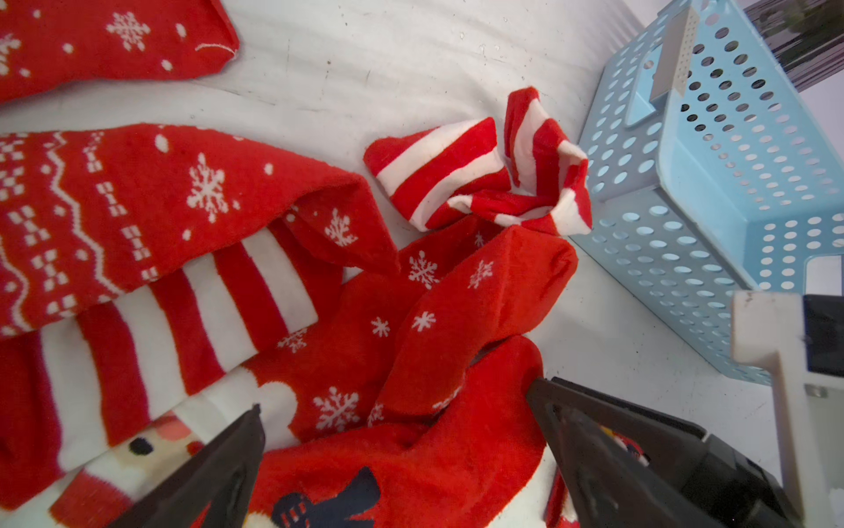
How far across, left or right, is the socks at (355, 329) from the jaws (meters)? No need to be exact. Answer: Left: 0.03 meters.
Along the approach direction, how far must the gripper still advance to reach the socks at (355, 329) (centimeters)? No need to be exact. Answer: 7 centimeters.
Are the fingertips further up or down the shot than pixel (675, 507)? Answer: Up.
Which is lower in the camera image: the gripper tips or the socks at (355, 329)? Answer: The gripper tips.
